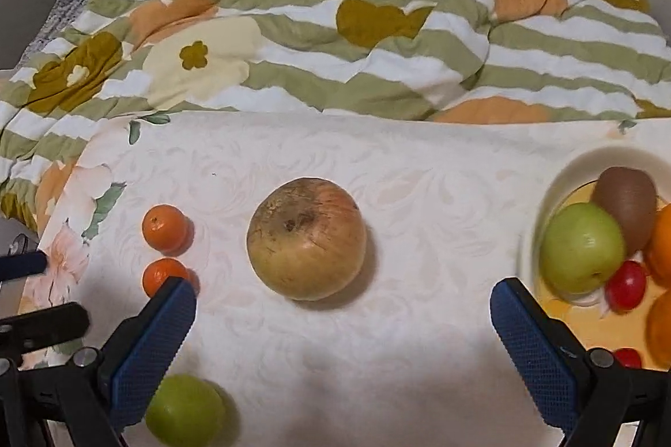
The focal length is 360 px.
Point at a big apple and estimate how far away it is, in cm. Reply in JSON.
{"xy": [306, 239], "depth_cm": 18.3}
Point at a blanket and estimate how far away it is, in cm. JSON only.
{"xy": [340, 19], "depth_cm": 60.7}
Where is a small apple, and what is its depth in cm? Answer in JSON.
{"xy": [185, 412], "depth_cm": 15.6}
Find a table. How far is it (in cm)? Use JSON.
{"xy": [426, 365], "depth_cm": 19.3}
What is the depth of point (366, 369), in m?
0.197
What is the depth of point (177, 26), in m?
0.721
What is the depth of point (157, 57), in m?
0.664
